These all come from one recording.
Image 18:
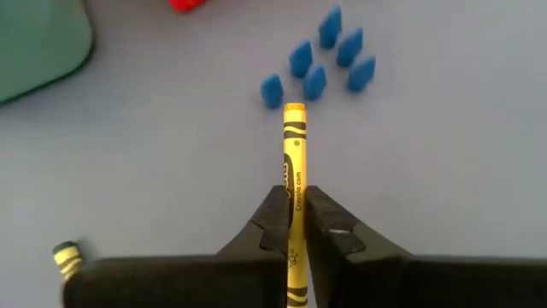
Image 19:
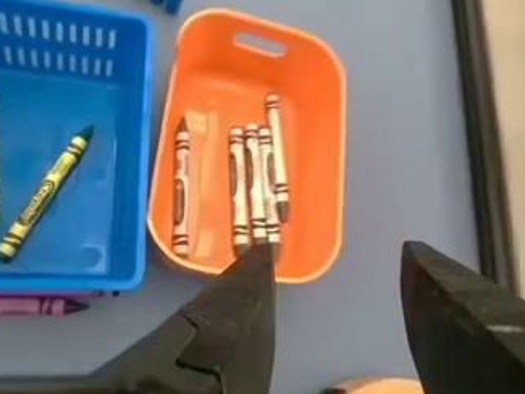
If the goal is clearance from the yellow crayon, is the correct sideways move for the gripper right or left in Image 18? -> Right
